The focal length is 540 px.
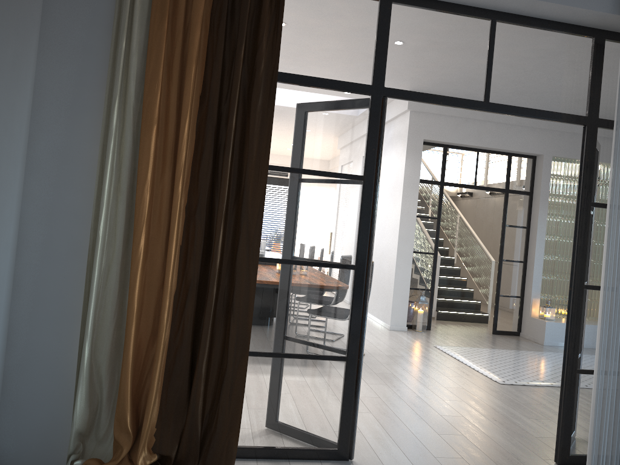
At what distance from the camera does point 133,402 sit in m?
2.53

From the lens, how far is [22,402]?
8.41ft

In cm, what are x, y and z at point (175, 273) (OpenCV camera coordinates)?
(-65, 27, 261)

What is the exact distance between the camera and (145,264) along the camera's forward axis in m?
2.57

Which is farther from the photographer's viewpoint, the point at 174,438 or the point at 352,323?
the point at 352,323

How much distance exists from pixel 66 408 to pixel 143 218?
100 centimetres

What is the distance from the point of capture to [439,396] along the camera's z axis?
448 centimetres

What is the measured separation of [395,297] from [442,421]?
143 inches

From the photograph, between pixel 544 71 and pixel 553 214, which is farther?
pixel 553 214

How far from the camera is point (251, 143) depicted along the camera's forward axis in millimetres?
2602

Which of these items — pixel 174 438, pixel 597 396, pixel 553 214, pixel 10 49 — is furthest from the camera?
pixel 553 214

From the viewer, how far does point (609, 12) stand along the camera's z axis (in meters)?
3.11

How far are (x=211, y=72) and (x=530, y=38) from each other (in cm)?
197

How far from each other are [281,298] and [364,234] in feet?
1.95

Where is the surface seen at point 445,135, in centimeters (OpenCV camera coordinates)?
(192, -118, 760)

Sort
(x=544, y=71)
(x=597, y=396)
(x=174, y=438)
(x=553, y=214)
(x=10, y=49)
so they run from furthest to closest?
(x=553, y=214), (x=544, y=71), (x=597, y=396), (x=174, y=438), (x=10, y=49)

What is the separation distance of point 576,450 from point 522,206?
520cm

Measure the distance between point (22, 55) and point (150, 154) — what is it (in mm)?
694

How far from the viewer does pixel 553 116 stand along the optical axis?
3279 millimetres

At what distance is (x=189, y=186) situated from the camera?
2.63m

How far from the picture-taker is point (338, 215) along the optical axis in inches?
120

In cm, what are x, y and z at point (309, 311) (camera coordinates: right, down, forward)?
(-1, 52, 303)
